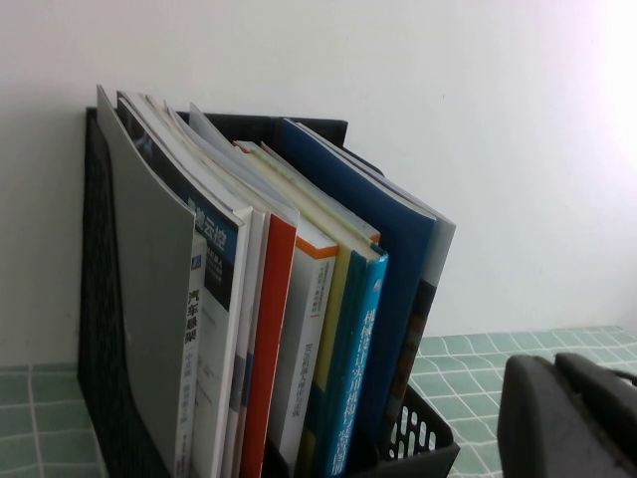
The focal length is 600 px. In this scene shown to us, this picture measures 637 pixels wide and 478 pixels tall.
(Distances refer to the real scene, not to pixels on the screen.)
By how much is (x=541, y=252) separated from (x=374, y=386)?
519mm

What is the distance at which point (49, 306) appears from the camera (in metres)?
0.578

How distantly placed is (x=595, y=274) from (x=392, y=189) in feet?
2.247

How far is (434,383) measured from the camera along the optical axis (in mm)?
794

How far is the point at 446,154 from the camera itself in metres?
0.715

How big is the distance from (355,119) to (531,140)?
10.51 inches

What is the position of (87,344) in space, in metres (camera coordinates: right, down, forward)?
(-0.217, 0.092, 0.568)

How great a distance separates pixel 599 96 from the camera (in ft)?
2.570

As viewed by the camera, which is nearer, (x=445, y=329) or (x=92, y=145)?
(x=92, y=145)

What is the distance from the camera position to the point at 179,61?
0.520 metres

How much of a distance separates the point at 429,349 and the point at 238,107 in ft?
1.551

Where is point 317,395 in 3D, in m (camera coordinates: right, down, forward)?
(-0.002, 0.107, 0.430)

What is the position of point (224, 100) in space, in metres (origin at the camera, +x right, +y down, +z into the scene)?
(-0.088, -0.133, 0.555)

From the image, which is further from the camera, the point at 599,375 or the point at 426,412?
the point at 426,412

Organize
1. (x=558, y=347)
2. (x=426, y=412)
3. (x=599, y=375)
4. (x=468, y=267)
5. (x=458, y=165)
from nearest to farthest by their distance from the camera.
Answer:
(x=599, y=375) < (x=426, y=412) < (x=458, y=165) < (x=468, y=267) < (x=558, y=347)

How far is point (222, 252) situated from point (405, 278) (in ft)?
0.504

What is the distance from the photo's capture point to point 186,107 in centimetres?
54.3

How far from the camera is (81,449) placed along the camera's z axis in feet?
1.750

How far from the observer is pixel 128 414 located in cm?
45.8

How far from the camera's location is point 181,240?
0.325 metres

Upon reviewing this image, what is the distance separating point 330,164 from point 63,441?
1.105ft

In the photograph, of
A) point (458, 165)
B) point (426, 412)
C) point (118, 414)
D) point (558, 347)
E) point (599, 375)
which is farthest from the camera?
point (558, 347)
